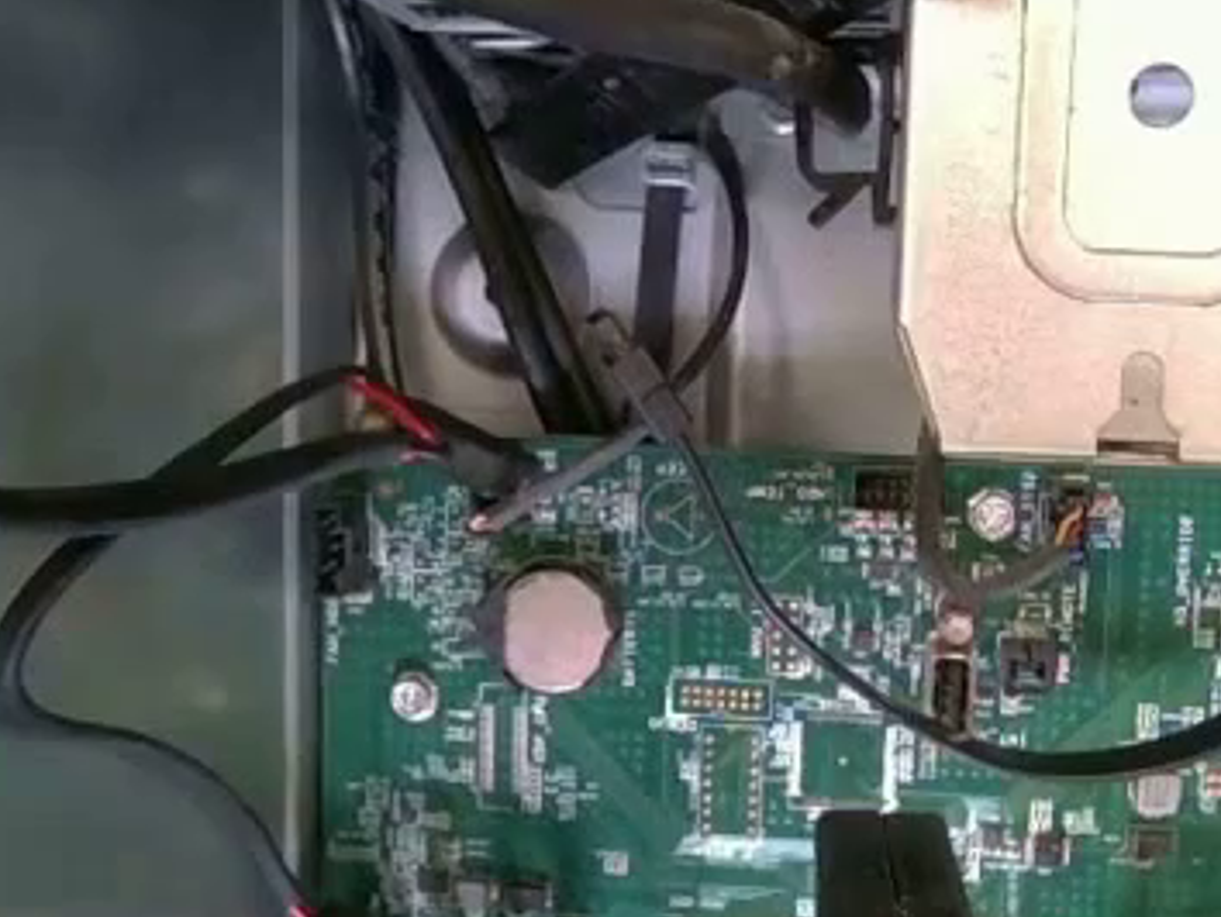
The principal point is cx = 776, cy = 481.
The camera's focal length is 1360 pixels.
Input: Where is the coin cell battery located with respect to the camera? Answer as x, y, z in centimetres, with axes x right, y down, z forward.
Output: (-3.7, 2.4, 22.2)
Input: Hey, could you tell me where the silver metal bracket sits relative to the gripper camera? Give me x, y, z in centimetres, with the axes defined as x right, y down, z forward.
Output: (3.6, -3.8, 12.9)
